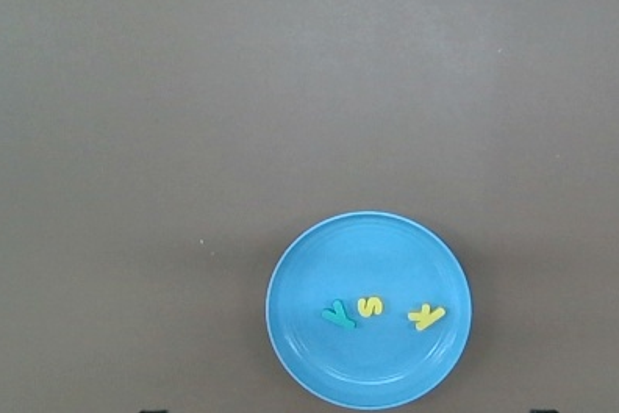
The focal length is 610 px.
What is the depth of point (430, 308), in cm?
60.0
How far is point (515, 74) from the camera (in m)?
0.580
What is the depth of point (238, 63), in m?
0.579
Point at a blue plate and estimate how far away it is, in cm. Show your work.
Pixel: (375, 363)
Opposite edges: (266, 310), (471, 310)
Size in pixels = 471 − 266 = 205 px
Real size ≈ 19.9 cm
Distance = focal length × real size / size in pixels = 610 × 19.9 / 205 = 59.2 cm
